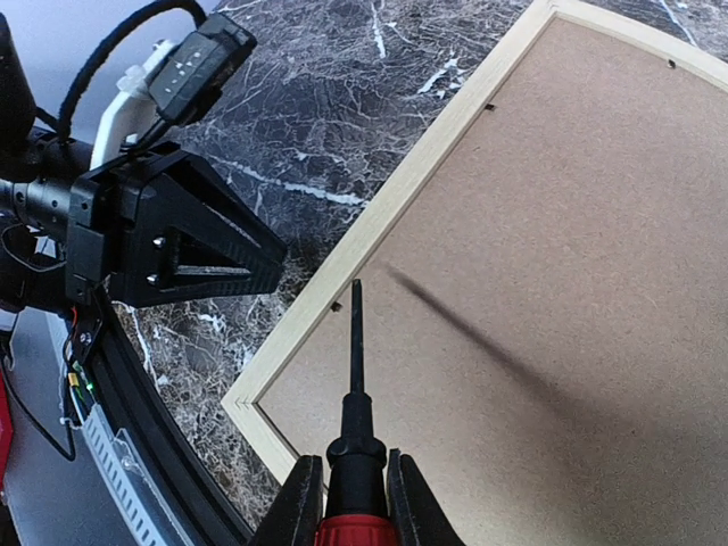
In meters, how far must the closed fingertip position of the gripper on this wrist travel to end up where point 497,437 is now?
0.088

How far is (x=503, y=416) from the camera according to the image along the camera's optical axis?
0.504 ft

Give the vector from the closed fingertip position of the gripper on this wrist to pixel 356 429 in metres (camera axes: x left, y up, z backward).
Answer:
(0.000, 0.011, -0.004)

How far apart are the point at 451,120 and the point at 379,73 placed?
9.9 cm

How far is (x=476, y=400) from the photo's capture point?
0.528 feet

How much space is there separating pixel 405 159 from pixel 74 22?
52.2 cm

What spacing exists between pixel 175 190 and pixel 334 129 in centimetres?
14.3

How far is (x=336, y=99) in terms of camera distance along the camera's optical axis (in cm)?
27.7

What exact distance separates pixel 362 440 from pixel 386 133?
0.676 ft

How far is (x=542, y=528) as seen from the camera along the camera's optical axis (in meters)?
0.132

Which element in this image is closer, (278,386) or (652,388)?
(652,388)

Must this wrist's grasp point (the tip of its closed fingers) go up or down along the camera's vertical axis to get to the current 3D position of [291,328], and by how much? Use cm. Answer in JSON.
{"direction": "up", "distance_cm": 2.2}

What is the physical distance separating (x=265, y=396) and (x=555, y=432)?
0.495ft

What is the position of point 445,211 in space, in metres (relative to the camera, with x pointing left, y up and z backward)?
(-0.046, 0.032, -0.192)

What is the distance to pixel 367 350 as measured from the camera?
0.190 meters

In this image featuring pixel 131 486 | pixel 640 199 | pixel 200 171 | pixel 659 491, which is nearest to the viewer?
pixel 659 491

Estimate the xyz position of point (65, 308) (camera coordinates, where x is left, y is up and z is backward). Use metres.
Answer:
(0.325, -0.040, -0.355)

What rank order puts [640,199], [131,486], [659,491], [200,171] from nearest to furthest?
[659,491]
[640,199]
[200,171]
[131,486]

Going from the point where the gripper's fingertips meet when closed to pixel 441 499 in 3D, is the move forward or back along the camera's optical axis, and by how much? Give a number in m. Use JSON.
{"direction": "forward", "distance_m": 0.060}

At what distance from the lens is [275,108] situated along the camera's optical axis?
306 millimetres

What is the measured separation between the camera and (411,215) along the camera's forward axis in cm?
20.0

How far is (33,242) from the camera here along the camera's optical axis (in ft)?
1.010

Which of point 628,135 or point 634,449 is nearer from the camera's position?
point 634,449

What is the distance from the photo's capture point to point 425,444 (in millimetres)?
165

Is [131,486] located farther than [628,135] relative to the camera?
Yes

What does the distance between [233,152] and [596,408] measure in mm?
316

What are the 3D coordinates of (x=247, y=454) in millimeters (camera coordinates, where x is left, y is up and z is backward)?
(68, -116, -226)
